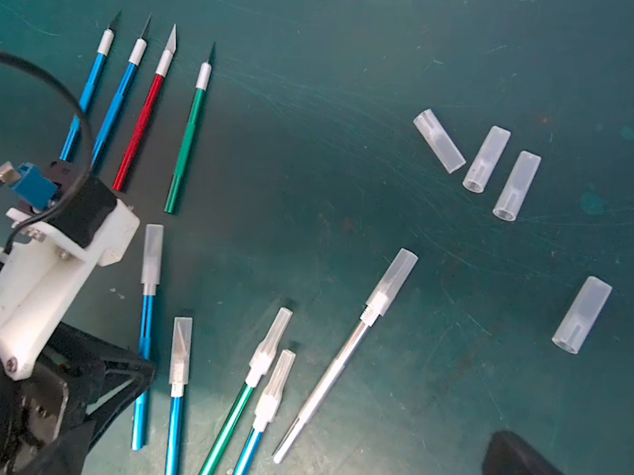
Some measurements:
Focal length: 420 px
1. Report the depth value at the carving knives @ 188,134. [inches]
~12.1 in
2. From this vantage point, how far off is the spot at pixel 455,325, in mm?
~263 mm
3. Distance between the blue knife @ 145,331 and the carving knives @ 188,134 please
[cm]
~13.7 cm
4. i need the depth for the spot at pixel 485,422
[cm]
~25.0 cm
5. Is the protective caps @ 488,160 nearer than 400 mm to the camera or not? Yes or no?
Yes
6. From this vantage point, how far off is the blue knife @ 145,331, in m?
~0.285 m
